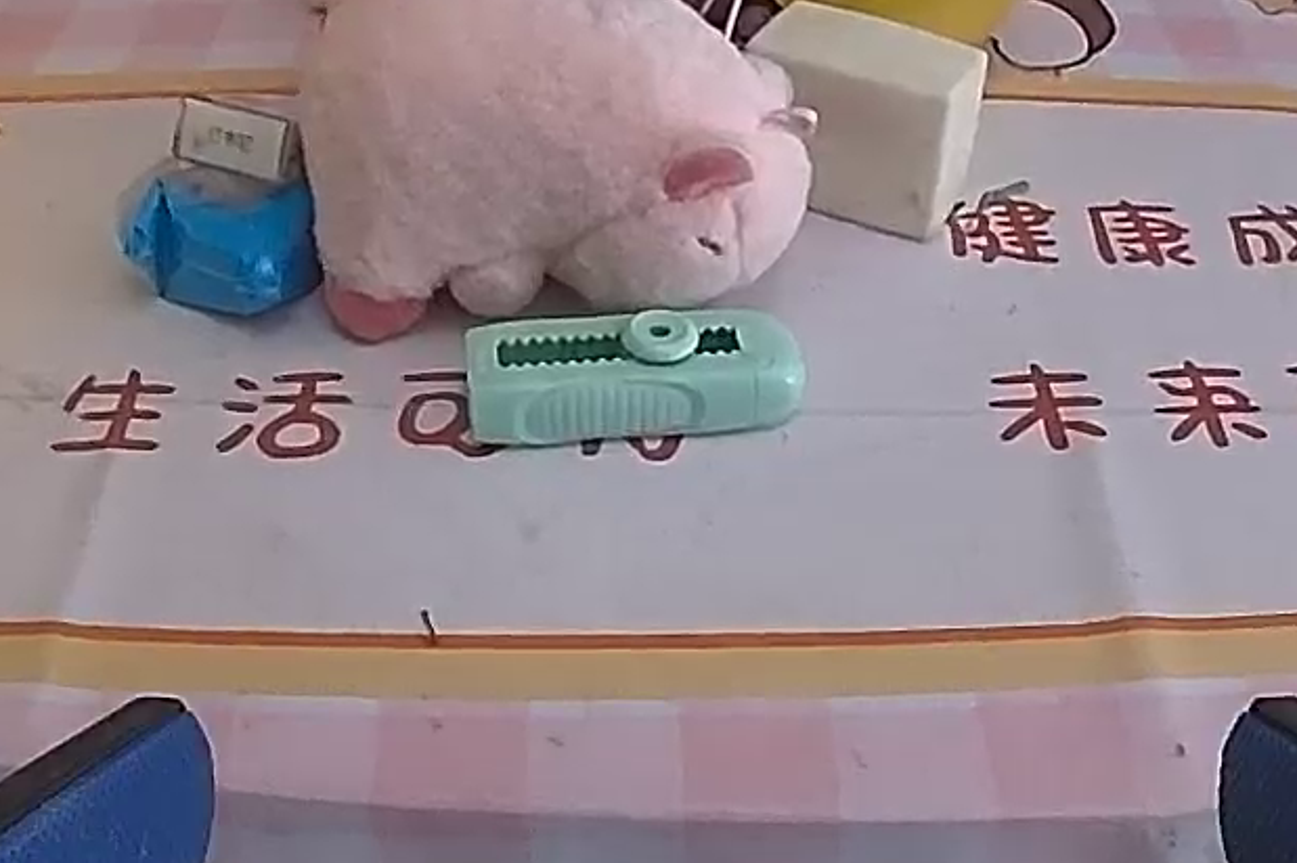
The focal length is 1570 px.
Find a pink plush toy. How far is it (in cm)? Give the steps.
Location: (514, 116)
Edges: (301, 105), (753, 58)
Size in the image = sqrt((753 - 301)^2 + (105 - 58)^2) = 454 px
Physical size ≈ 9.4 cm
Distance = focal length * physical size / size in the image = 1570 * 9.4 / 454 = 32.5 cm
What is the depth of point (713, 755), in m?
0.26
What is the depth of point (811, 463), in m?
0.31
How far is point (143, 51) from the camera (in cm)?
43.0
